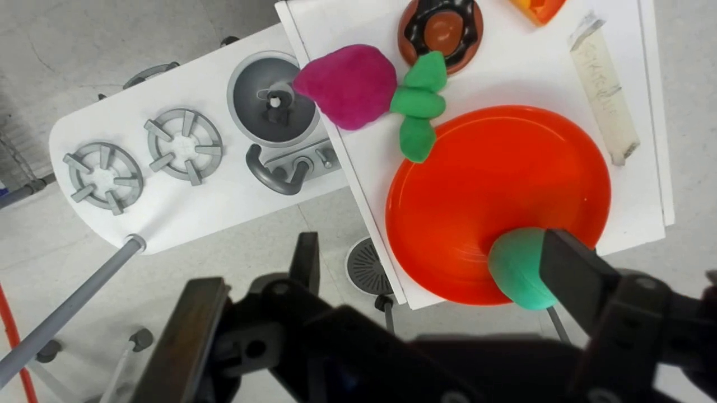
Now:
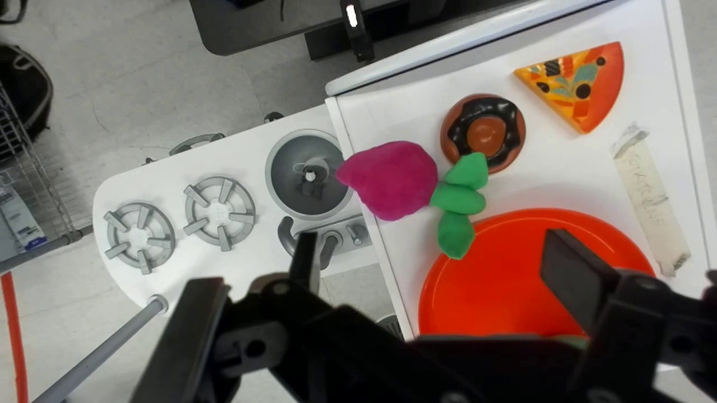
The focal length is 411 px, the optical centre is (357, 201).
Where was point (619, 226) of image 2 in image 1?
[574, 120]
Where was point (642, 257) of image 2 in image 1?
[594, 147]
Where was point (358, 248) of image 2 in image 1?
[330, 172]
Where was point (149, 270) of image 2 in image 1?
[120, 210]
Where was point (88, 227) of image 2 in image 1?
[51, 175]
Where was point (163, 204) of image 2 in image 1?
[124, 142]
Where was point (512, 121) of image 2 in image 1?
[469, 15]
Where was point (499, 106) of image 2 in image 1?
[456, 0]
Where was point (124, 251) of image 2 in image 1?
[91, 193]
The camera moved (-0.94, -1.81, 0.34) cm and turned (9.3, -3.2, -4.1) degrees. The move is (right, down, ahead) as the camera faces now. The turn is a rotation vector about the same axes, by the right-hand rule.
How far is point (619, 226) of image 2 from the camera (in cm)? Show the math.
In image 1: (574, 120)
Lens distortion: small
Corrected for the turn = (574, 120) rotated by (-9.3, 3.2, 4.1) degrees = (604, 203)
Parallax in y = 203 − 226 = -23 px
Pixels from centre = 203 − 201 = 2 px
Depth = (focal length × move down − pixels from centre × move ahead) ÷ parallax = (411 × (-1.81) − 2 × 0.34) ÷ (-23) = (-743.91 − 0.68) ÷ (-23) = -744.59 ÷ (-23) = 32.4 cm
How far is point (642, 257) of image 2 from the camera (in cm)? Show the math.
In image 1: (594, 147)
Lens distortion: small
Corrected for the turn = (594, 147) rotated by (-9.3, 3.2, 4.1) degrees = (625, 232)
Parallax in y = 232 − 257 = -25 px
Pixels from centre = 232 − 201 = 31 px
Depth = (focal length × move down − pixels from centre × move ahead) ÷ parallax = (411 × (-1.81) − 31 × 0.34) ÷ (-25) = (-743.91 − 10.54) ÷ (-25) = -754.45 ÷ (-25) = 30.2 cm
